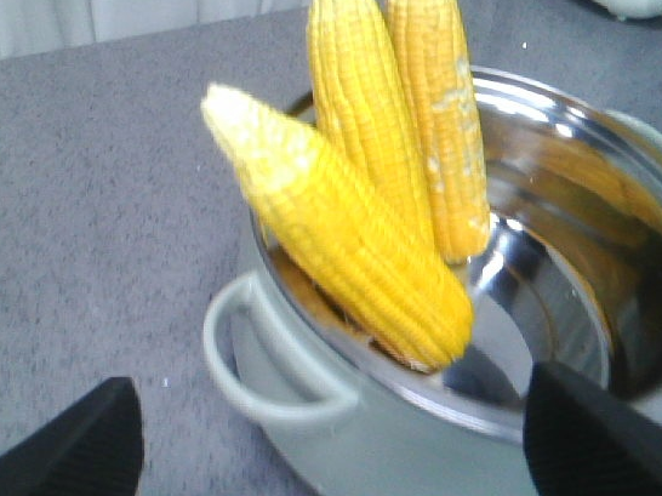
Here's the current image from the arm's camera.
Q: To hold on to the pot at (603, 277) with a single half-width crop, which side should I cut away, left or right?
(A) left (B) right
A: (A) left
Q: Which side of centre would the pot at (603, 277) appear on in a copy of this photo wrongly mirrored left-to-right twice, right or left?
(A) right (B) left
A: (A) right
